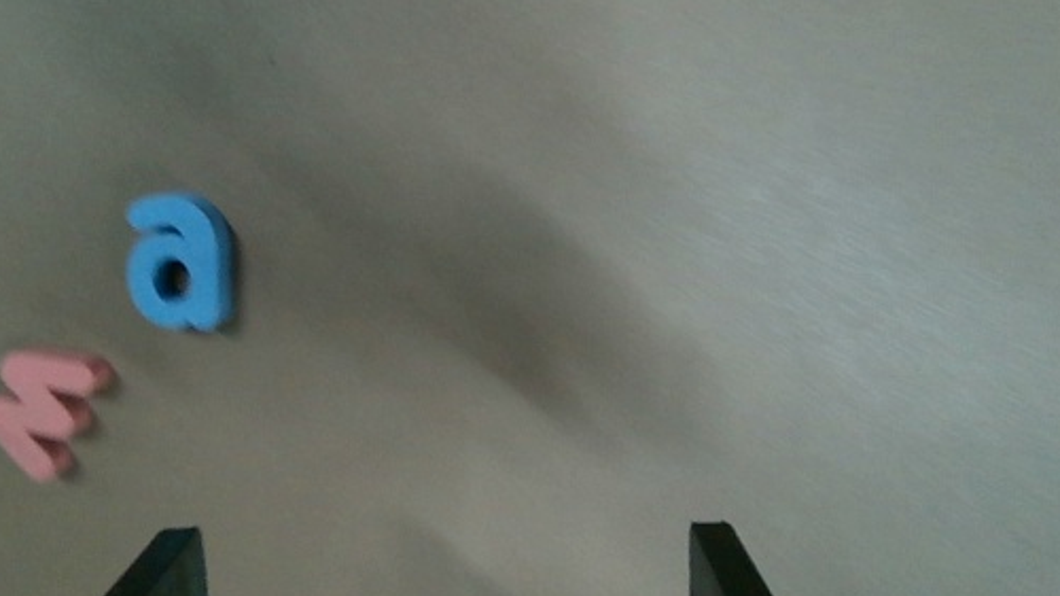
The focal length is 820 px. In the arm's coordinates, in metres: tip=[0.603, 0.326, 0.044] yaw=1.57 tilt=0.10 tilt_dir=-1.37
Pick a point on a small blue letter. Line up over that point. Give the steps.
Small blue letter: at (181, 270)
Spot straight below the gripper: (477, 444)
Gap right in the image ≈ -0.076 m
Gap up in the image ≈ 0.045 m
Image right, in the arm's axes = (cos(yaw), sin(yaw)) = (cos(1.57), sin(1.57)) = (0.001, 1.000)
Image up, in the arm's axes = (-sin(yaw), cos(yaw)) = (-1.000, 0.001)
Move = gap right · image right + gap up · image up = -0.076 · (0.001, 1.000) + 0.045 · (-1.000, 0.001) = (-0.045, -0.076) m
Goal = tip + move = (0.603, 0.326) + (-0.045, -0.076) = (0.558, 0.250) m
Length of the move = √((-0.045)² + (-0.076)²) = 0.088 m
Lined up before the move (within 0.02 m)? 0.088 ≥ 0.02, so no
